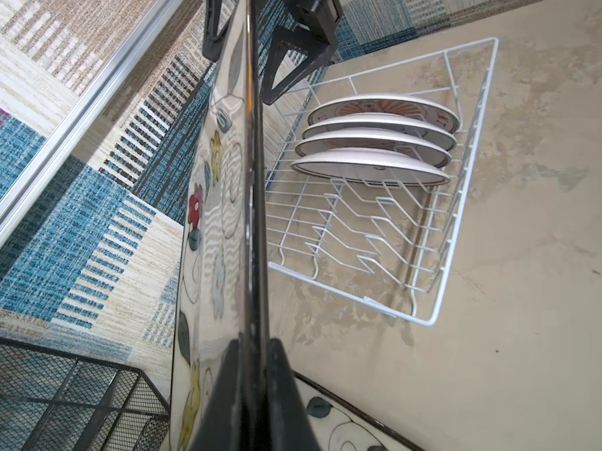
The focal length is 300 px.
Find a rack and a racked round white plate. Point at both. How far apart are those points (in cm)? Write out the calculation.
Rack: at (363, 239), depth ~ 46.3 cm
Racked round white plate: at (393, 103), depth ~ 35.4 cm
Offset across the image ~ 17.1 cm
Depth offset = 46.3 - 35.4 = 10.9 cm
Distance = sqrt(offset across the image**2 + depth offset**2) = sqrt(17.1**2 + 10.9**2) = 20.3 cm
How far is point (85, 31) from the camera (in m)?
0.452
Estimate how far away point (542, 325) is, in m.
0.291
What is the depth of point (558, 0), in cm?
46.3
